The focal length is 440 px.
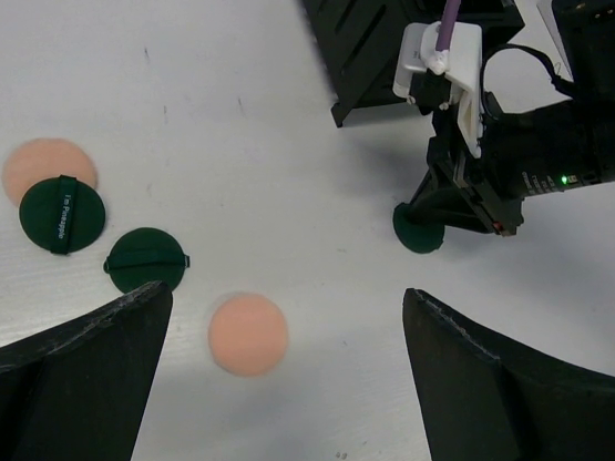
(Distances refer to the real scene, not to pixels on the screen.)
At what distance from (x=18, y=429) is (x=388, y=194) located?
14.17 inches

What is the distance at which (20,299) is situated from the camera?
0.921 ft

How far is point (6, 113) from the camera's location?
31.3cm

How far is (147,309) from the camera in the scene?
0.428 ft

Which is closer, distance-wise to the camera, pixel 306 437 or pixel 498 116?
pixel 498 116

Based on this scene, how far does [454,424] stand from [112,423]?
0.274ft

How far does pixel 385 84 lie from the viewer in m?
0.378

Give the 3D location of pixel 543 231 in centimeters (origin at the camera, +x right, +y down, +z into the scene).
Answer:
(24.6, 0.1, 45.4)

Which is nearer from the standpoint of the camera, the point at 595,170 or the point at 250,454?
the point at 595,170

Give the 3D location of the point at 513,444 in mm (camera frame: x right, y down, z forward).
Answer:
(34, 36, 71)

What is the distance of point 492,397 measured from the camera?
0.079 metres

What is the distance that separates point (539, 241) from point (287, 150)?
0.276 meters

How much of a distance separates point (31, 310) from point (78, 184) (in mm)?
90

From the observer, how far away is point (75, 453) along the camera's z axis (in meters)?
0.089

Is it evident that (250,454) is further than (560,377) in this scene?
Yes

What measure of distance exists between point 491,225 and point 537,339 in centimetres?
15.7

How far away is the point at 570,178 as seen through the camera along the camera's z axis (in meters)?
0.271

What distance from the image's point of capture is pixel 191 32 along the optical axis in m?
0.385

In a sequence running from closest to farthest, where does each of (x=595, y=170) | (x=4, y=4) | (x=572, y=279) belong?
(x=595, y=170) → (x=4, y=4) → (x=572, y=279)

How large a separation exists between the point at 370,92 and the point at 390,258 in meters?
0.147

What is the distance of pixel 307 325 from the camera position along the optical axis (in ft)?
1.118

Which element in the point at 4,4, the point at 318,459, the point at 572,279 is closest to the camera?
the point at 318,459

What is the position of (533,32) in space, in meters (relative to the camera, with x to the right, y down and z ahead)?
(0.279, -0.244, 0.546)
